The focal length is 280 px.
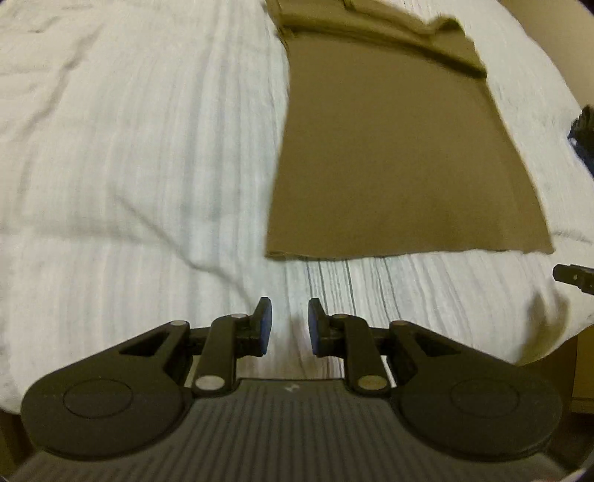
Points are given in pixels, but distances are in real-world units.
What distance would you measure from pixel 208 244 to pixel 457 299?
0.720 feet

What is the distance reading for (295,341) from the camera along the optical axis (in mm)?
186

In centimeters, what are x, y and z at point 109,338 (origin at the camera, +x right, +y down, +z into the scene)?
(-14.5, 7.7, 16.9)

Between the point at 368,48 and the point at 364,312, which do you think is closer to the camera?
the point at 364,312

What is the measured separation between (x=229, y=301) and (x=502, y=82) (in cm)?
64.3

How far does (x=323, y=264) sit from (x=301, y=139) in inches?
4.44

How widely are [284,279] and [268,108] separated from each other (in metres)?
0.164

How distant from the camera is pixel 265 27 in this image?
30.6 cm

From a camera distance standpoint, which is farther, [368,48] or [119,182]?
[368,48]

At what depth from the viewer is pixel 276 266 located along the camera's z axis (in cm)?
20.2

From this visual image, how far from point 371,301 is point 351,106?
18.9 centimetres

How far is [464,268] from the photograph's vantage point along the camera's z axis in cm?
23.1

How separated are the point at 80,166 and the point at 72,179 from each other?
15 mm

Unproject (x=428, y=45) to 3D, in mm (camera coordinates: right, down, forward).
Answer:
(205, -300, 312)

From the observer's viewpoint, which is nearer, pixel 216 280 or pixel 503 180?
pixel 216 280

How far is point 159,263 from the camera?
0.636 feet

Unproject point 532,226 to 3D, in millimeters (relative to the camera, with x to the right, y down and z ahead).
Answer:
(309, -17, 263)

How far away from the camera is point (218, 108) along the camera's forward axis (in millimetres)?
240

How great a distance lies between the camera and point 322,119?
0.802 ft

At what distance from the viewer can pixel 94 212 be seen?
0.195 metres

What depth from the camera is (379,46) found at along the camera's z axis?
0.311 m
